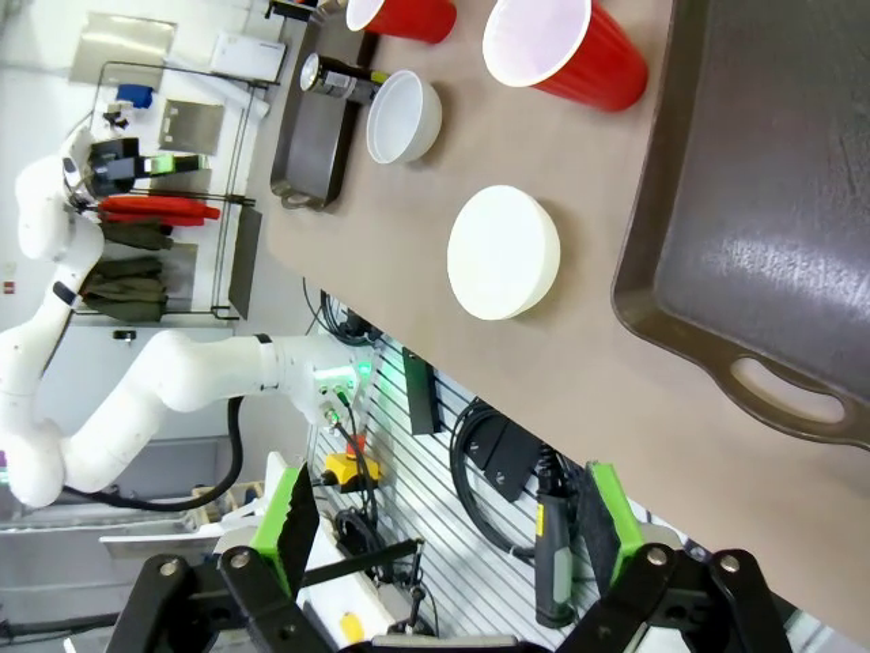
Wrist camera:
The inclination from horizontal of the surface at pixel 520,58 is 63 degrees.
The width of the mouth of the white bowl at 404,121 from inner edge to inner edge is 109 mm.
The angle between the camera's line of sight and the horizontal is 39 degrees.
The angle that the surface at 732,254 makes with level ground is 1 degree.
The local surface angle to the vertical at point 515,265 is 88 degrees.
